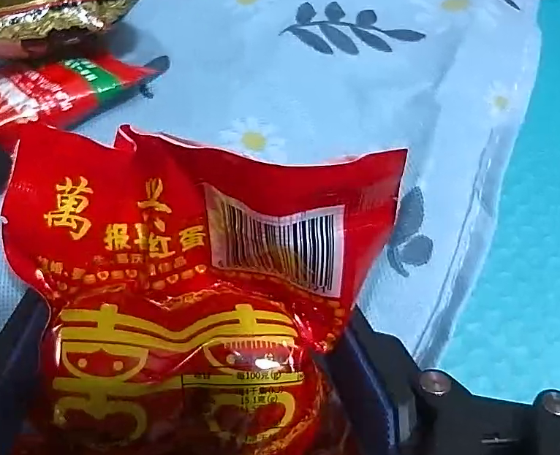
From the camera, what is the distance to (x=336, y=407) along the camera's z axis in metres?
0.098

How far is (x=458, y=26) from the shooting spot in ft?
0.612

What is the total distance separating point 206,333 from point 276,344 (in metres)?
0.014

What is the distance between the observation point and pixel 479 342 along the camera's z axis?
125 mm

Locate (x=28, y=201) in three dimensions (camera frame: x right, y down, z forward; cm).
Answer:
(-5.5, -0.5, 8.9)

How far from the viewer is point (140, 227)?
0.307 feet

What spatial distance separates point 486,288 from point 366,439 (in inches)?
2.82

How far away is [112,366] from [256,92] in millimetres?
111

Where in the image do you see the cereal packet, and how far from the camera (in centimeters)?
(36, 1), 12.2 centimeters

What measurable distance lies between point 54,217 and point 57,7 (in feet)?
0.276

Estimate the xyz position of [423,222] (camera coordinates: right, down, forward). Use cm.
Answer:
(4.5, -0.1, 13.6)

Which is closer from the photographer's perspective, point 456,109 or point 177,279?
point 177,279

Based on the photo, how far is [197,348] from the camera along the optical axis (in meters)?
0.087

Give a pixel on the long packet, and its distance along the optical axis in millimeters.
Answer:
(22, 107), 125 millimeters

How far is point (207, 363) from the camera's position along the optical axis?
0.085m

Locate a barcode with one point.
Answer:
(277, 242)

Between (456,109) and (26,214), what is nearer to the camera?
(26,214)

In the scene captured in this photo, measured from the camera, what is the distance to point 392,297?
0.125m

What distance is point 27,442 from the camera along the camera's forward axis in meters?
0.083

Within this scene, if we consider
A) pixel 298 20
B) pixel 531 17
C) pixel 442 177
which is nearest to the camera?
pixel 442 177
